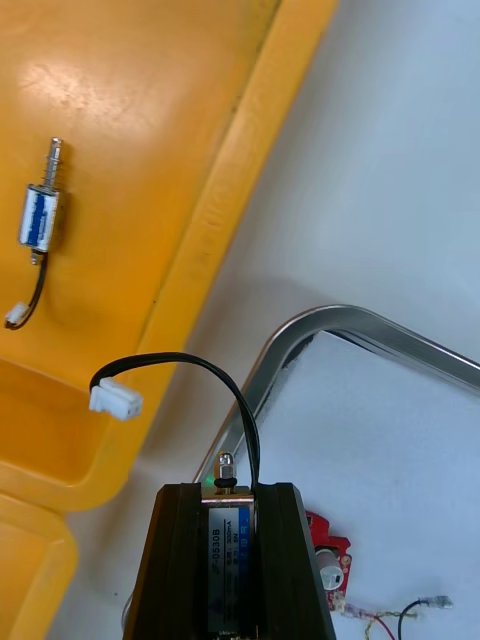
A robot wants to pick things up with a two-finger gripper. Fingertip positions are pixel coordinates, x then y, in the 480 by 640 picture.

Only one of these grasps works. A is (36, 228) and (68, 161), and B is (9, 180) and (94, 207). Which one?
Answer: B

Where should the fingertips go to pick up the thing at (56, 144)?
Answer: [[14, 184], [88, 207]]

